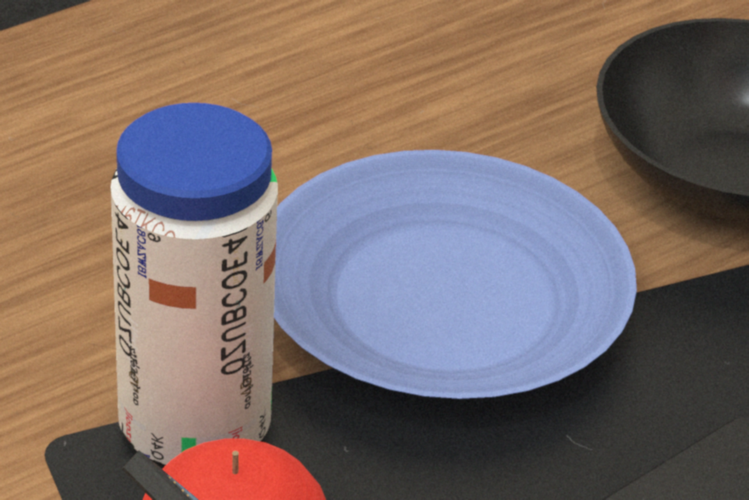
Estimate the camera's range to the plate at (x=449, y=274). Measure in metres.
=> 1.028 m
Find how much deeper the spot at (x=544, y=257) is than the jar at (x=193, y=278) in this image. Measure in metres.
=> 0.184 m
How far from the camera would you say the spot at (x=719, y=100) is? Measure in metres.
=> 1.138 m
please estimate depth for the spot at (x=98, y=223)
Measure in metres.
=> 1.051 m
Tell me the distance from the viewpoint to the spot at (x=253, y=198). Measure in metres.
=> 0.845 m
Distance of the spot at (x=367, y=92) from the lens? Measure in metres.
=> 1.145 m
